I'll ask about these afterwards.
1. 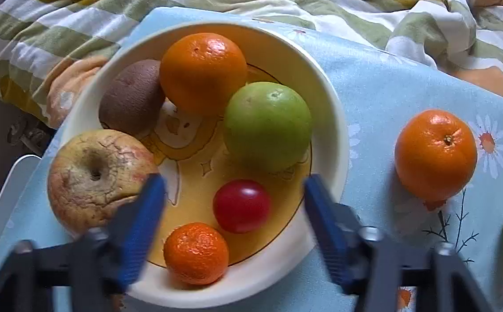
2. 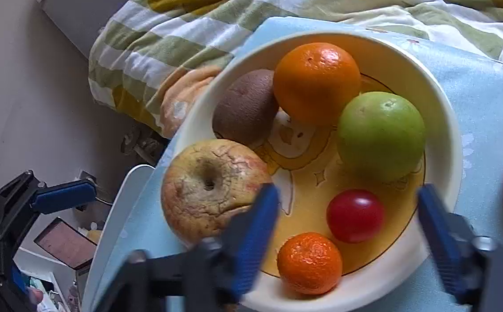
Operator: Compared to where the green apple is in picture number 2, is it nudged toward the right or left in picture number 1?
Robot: left
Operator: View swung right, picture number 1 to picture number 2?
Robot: no
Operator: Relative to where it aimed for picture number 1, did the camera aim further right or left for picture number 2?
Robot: left
